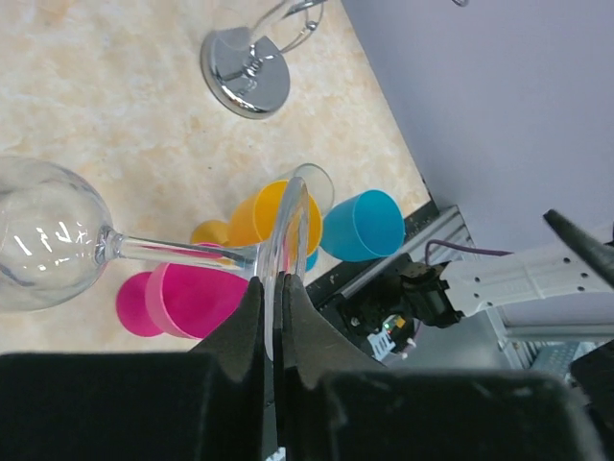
direct distance the point at (491, 302)–the point at (194, 328) (millimetres) = 390
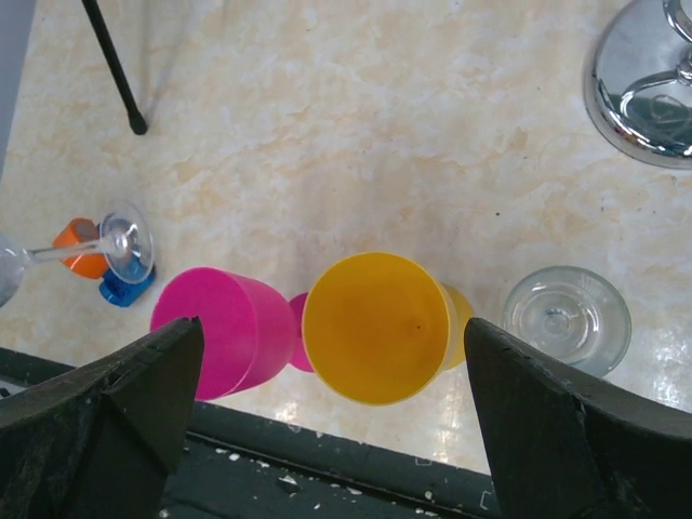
direct distance the point at (688, 342)–the point at (524, 251) (millimetres) = 130
